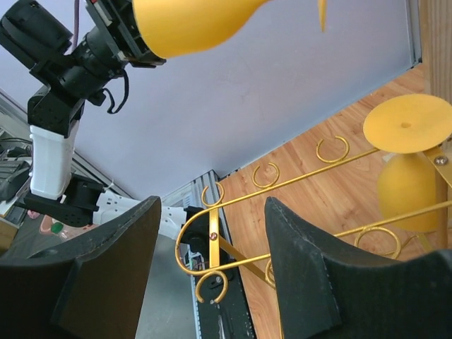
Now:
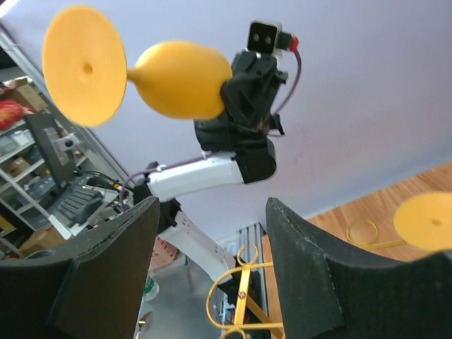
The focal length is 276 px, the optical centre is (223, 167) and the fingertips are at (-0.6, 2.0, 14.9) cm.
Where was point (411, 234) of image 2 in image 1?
[383, 141]
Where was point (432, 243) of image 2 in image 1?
[404, 146]
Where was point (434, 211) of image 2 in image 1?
[402, 115]
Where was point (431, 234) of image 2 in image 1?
[402, 138]
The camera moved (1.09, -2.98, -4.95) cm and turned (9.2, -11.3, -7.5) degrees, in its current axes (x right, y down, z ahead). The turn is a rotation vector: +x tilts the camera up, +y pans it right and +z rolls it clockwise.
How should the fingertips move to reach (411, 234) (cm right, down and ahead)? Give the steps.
In image 1: (383, 141)
Lens distortion: small
Without the rotation = (383, 141) rotated by (-9.2, 11.3, 7.5) degrees = (467, 213)
Parallax in x = 467 - 411 = 56 px
Pixels from centre = 467 - 223 = 244 px
Depth = (focal length * move right - pixels from centre * move ahead) / parallax = (276 * 1.09 - 244 * (-4.95)) / 56 = (300.84 - (-1207.8)) / 56 = 1508.64 / 56 = 26.9 cm
Right of the camera ≈ 18.5 cm
Down from the camera ≈ 6.6 cm
From the fingertips = (right, down, depth) - fingertips = (18.5, 6.6, 26.9) - (-0.6, 2.0, 14.9) = (19.1, 4.6, 12.0) cm
Would closing now pinch that exact spot? no
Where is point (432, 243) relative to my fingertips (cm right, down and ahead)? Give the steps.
In image 1: (404, 146)
Lens distortion: small
Without the rotation = (404, 146) rotated by (-9.2, 11.3, 7.5) degrees = (495, 223)
Parallax in x = 495 - 432 = 63 px
Pixels from centre = 495 - 223 = 272 px
Depth = (focal length * move right - pixels from centre * move ahead) / parallax = (276 * 1.09 - 272 * (-4.95)) / 63 = (300.84 - (-1346.4)) / 63 = 1647.24 / 63 = 26.1 cm
Right of the camera ≈ 20.0 cm
Down from the camera ≈ 7.3 cm
From the fingertips = (right, down, depth) - fingertips = (20.0, 7.3, 26.1) - (-0.6, 2.0, 14.9) = (20.6, 5.3, 11.2) cm
Would closing now pinch that exact spot? no
